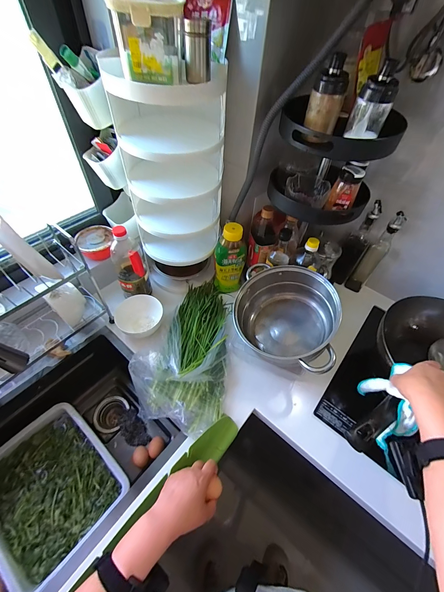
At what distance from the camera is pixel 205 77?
1.551 feet

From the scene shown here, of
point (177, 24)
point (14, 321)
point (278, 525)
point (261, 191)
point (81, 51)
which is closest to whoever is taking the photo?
point (177, 24)

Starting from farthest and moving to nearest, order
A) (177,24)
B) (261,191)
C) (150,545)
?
1. (261,191)
2. (177,24)
3. (150,545)

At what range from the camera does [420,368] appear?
430mm

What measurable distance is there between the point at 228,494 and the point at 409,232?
2117mm

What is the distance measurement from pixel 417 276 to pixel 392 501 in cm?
60.9

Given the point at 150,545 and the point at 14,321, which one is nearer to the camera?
the point at 150,545

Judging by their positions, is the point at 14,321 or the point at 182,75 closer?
the point at 182,75

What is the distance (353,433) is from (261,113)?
2.184 ft

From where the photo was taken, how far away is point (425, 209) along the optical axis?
2.139 ft

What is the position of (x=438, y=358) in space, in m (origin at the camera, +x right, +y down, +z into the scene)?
(0.544, 0.157, 0.638)

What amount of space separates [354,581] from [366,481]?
0.743 meters

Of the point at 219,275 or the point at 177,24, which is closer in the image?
the point at 177,24

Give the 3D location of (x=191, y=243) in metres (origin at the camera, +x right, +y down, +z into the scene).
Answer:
(-0.108, -0.185, 0.893)

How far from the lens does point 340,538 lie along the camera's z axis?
102.4 cm

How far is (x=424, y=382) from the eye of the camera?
386mm

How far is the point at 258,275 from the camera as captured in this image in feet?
2.245

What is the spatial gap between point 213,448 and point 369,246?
71.0 centimetres

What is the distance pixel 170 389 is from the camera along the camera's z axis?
0.617 m

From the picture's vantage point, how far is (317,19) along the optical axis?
54.1 cm

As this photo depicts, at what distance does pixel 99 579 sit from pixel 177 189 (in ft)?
2.344

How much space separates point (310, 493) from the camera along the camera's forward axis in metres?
1.175

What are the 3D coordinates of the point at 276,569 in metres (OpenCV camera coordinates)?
(0.209, 1.044, 0.973)
